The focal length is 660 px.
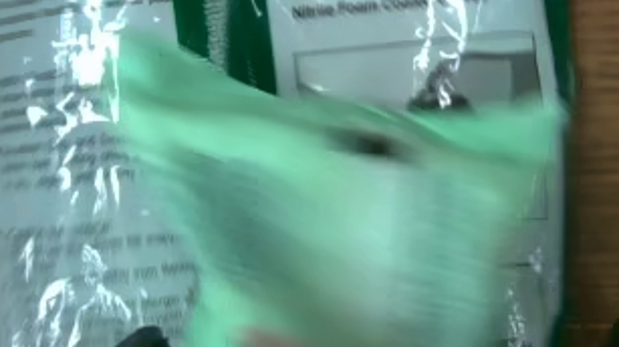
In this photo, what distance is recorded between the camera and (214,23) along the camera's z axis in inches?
5.82

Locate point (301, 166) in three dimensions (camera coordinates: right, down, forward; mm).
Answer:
(-1, -1, 124)

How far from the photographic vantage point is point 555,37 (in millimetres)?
138

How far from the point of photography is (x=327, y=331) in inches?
4.98

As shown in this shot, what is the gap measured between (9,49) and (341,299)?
101 mm

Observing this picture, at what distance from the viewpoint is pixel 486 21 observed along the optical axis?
138 millimetres

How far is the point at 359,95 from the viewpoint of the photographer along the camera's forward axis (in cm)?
14.0

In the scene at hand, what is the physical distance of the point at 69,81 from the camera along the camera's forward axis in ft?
0.519

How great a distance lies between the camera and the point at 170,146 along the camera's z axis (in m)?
0.133

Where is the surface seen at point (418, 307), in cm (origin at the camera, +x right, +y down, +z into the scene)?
(2.1, 2.5, 12.4)

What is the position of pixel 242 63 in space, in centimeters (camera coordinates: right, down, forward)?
(-1.4, -2.4, 14.6)

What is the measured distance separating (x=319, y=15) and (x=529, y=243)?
2.65 inches

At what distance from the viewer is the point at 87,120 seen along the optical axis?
15.7cm

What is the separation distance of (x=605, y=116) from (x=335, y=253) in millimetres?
70

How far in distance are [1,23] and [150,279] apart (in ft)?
0.235

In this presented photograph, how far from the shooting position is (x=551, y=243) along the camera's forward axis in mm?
144

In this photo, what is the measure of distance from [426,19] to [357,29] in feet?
0.050

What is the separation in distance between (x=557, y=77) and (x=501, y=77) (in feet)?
0.045
